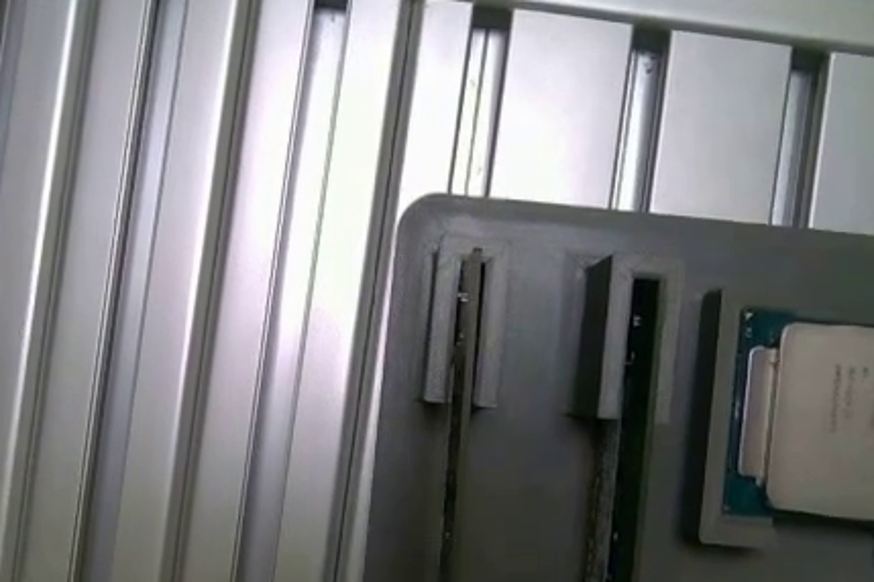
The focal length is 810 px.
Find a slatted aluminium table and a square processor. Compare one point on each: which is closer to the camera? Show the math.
Slatted aluminium table: at (31, 408), depth ~ 19.8 cm
Square processor: at (852, 424), depth ~ 17.3 cm
Comparison: 17.3 < 19.8
Closer: square processor
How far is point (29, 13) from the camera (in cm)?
19.8
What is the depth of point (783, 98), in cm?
19.6
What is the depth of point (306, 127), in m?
0.200
